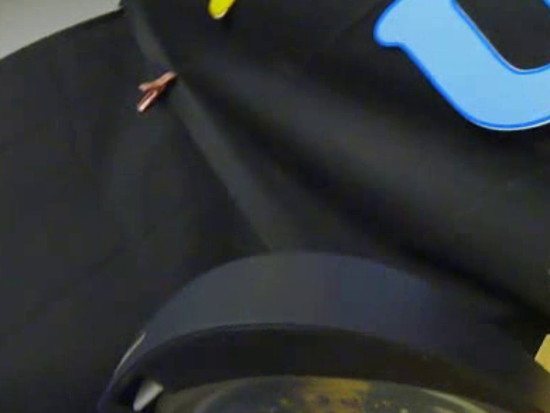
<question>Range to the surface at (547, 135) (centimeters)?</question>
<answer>Approximately 48.8 cm.</answer>
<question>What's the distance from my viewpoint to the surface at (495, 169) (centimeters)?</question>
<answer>Its depth is about 55.8 cm.</answer>
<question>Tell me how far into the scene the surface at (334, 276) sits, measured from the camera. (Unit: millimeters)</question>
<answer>Close to 139 mm.</answer>
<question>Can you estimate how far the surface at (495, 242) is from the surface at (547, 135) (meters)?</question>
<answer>Roughly 0.194 m.</answer>
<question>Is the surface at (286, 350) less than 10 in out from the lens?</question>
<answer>Yes.</answer>
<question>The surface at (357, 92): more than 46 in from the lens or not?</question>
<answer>No.</answer>
